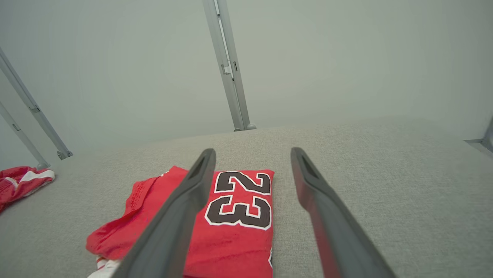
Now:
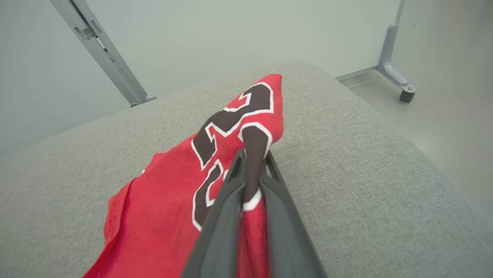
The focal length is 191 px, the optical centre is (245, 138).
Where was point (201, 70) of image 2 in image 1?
[302, 113]
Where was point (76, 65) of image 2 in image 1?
[210, 90]
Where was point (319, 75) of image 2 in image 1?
[455, 135]
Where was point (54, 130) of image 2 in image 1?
[170, 135]
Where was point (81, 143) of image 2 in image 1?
[232, 146]
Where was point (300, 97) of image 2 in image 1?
[442, 149]
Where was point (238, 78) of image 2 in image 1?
[366, 123]
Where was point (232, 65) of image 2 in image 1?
[332, 113]
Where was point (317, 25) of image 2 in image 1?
[425, 91]
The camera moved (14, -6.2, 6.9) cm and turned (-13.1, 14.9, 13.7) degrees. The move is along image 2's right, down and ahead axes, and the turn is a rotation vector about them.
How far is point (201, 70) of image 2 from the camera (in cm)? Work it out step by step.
Match in image 1: (302, 113)
Lens distortion: small
With the camera's turn undone = (302, 113) rotated by (13.1, -14.9, -13.7) degrees = (240, 61)
Shift in x = 240 − 201 = 39 px
Pixels from centre = 240 − 245 = -5 px
Depth = (focal length × move right − pixels from centre × move ahead) / shift = (191 × 14 − (-5) × 6.9) / 39 = (2674 − (-34.5)) / 39 = 2708.5 / 39 = 69.4 cm
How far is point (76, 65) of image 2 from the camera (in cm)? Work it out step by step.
Match in image 1: (210, 90)
Lens distortion: too large to triangulate
Depth by eye ≈ 57.5 cm
